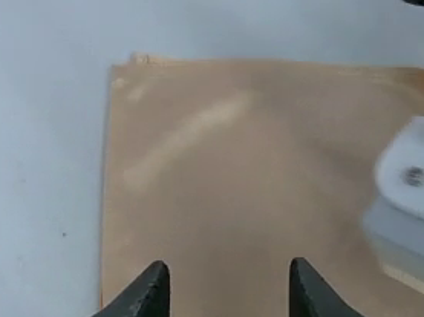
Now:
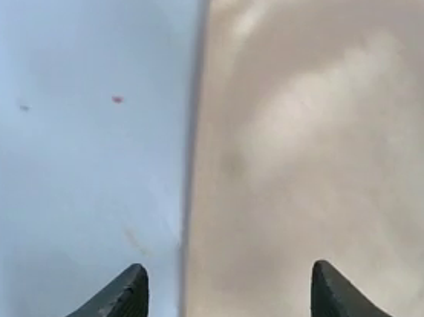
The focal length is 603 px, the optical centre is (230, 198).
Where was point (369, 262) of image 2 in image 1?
hidden
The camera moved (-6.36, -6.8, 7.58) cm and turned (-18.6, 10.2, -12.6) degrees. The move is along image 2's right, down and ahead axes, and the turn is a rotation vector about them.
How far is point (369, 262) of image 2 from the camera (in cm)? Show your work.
In image 1: hidden, so can't triangulate
Estimated depth ≈ 22.2 cm
